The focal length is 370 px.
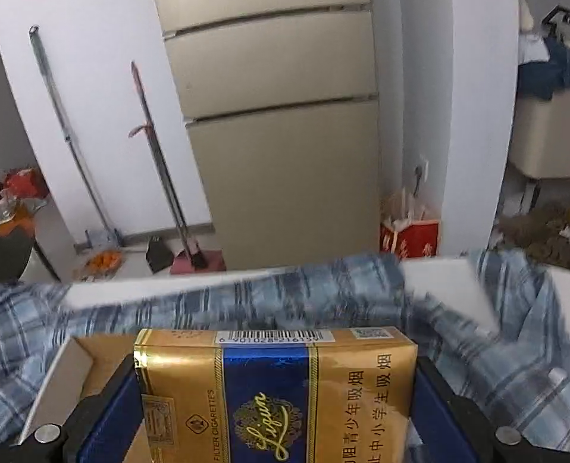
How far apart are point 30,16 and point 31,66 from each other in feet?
0.768

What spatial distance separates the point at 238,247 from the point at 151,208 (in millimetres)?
708

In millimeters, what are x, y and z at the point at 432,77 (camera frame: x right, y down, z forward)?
(497, -527, 1085)

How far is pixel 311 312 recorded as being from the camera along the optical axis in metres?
0.311

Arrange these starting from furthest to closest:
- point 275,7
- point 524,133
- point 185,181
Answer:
point 185,181, point 524,133, point 275,7

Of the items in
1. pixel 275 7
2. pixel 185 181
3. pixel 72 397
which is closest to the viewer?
pixel 72 397

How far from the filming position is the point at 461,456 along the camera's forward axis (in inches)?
2.57

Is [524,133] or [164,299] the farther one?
[524,133]

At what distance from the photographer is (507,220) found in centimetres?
157.4

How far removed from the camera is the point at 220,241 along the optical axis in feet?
3.824

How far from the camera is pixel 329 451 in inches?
3.86

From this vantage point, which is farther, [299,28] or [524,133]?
[524,133]

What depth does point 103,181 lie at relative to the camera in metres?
1.562

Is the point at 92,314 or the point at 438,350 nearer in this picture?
the point at 438,350

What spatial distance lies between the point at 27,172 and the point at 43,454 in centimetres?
306.2

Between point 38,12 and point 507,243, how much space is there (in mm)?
2285

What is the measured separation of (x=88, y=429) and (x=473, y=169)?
1.278 metres

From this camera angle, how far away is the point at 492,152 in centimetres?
107.3

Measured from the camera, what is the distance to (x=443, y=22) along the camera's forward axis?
901 millimetres

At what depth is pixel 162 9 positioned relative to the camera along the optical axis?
2.458 feet

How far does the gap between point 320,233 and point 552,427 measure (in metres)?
1.001

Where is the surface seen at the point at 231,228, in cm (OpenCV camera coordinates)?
(-16.8, -0.9, 113.8)

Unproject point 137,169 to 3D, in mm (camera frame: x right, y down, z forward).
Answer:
(-661, -289, 1545)
